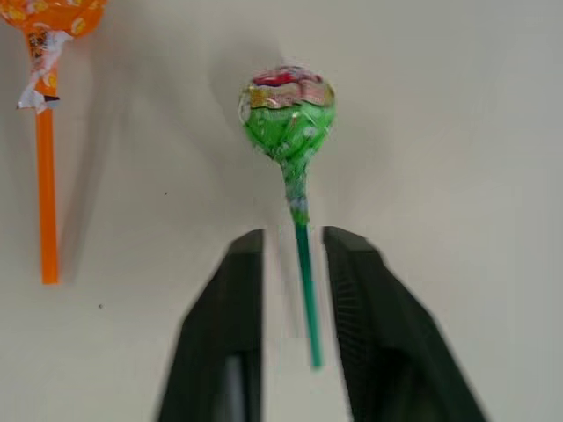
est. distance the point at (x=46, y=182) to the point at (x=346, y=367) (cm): 10.6
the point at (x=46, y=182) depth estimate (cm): 11.1
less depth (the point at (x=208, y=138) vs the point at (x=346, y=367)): point at (x=346, y=367)
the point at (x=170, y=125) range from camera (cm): 11.7
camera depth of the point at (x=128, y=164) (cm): 11.7
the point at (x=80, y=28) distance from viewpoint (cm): 10.3
